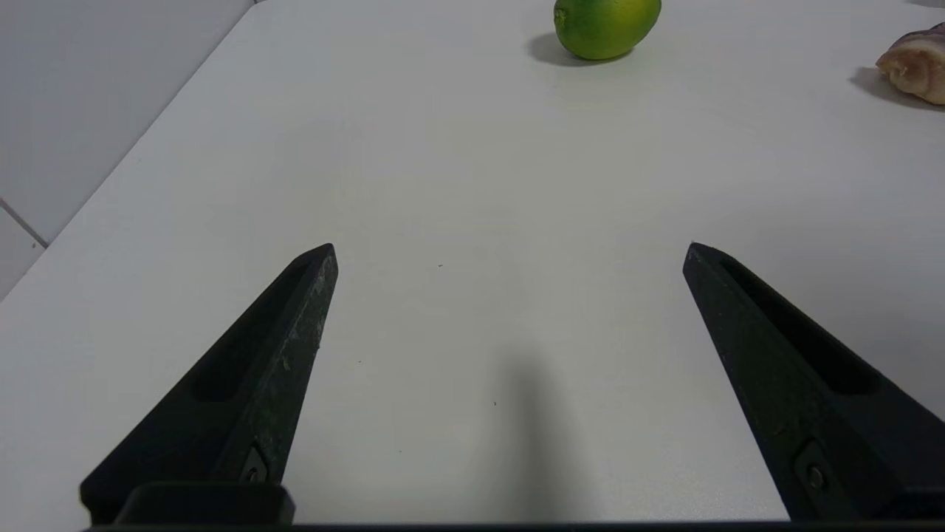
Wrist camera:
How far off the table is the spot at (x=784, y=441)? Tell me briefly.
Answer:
Measured up from the table, the spot at (x=784, y=441) is at 3.5 inches.
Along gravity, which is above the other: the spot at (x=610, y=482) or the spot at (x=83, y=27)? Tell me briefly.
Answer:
The one that's higher is the spot at (x=83, y=27).
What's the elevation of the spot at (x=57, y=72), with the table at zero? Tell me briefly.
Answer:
Relative to the table, the height of the spot at (x=57, y=72) is 2.5 inches.
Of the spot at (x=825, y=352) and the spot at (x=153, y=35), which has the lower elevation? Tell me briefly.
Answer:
The one that's lower is the spot at (x=153, y=35).
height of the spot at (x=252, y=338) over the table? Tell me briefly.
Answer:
The spot at (x=252, y=338) is 4.1 inches above the table.
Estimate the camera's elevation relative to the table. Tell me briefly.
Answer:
The lens's height over the table is 6.8 inches.
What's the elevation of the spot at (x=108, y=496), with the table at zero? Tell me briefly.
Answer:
Relative to the table, the height of the spot at (x=108, y=496) is 4.4 inches.
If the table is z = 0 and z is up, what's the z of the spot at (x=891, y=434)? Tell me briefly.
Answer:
Measured up from the table, the spot at (x=891, y=434) is at 4.1 inches.
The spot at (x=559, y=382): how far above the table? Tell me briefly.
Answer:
Relative to the table, the height of the spot at (x=559, y=382) is 0.0 inches.
